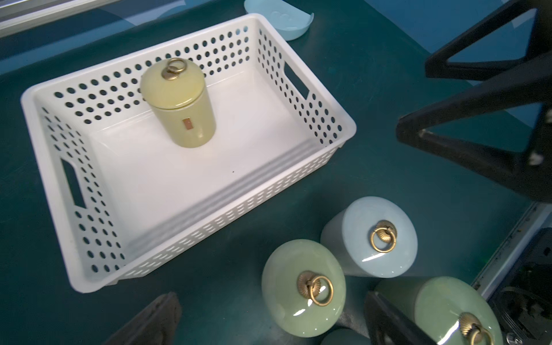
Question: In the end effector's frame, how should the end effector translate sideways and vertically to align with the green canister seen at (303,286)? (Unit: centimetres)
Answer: Right: 2.7 cm, down: 6.1 cm

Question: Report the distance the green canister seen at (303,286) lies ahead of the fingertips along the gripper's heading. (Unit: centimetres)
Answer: 5.2 cm

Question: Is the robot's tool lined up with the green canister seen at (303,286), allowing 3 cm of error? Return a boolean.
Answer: False

